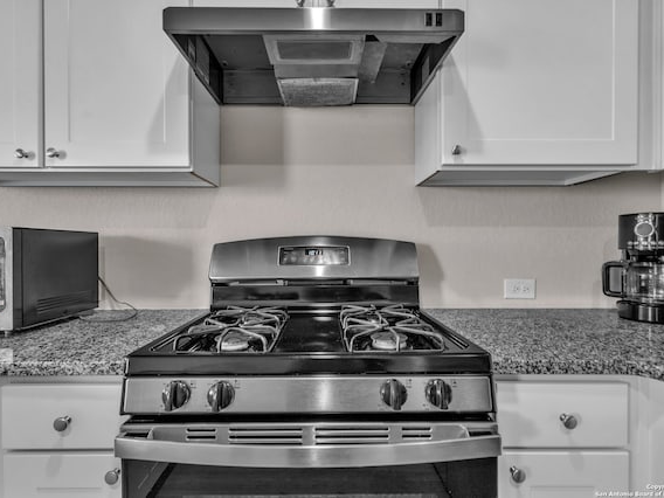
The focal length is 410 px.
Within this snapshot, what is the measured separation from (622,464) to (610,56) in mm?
1232

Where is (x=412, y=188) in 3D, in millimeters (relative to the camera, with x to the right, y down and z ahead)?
(333, -251, 1738)

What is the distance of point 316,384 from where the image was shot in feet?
3.05

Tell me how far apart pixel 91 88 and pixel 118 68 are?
0.36ft

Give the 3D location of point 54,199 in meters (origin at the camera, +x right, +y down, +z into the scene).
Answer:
(-1.15, -0.20, 1.68)

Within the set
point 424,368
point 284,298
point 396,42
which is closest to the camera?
point 424,368

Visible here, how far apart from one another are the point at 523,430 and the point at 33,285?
1.47m

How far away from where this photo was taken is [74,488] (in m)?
1.01

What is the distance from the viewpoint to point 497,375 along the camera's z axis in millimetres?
1042

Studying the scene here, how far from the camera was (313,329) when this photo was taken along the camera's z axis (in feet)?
4.31

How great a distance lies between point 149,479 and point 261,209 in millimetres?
1056

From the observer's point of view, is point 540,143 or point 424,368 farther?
point 540,143

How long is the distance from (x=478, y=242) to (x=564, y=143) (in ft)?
1.69

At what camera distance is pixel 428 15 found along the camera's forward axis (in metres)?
1.14

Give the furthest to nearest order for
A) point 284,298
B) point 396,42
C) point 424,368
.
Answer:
point 284,298, point 396,42, point 424,368

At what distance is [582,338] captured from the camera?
121 centimetres

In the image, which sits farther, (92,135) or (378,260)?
(378,260)

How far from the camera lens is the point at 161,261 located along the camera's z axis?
1708 millimetres

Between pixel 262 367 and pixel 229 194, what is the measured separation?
3.13 ft

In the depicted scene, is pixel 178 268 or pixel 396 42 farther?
pixel 178 268

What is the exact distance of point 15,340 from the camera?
1168 mm

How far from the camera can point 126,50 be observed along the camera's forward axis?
1.33 m

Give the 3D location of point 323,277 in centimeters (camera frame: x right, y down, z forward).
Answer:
(-3, 11, 159)
